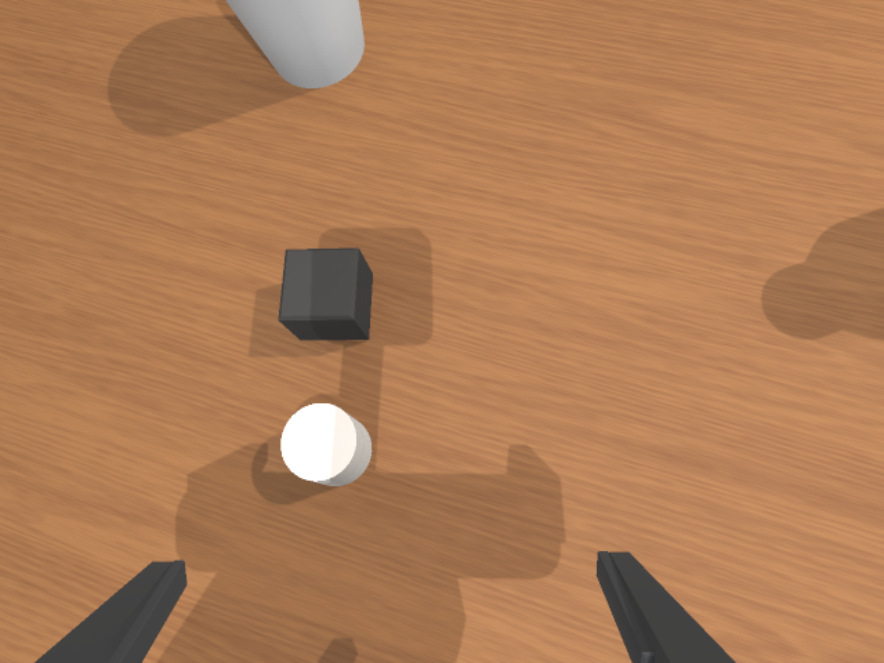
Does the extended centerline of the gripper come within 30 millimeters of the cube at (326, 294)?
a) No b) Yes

a

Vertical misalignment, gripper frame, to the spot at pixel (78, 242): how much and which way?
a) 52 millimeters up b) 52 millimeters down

a

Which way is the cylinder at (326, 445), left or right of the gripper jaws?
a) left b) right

a

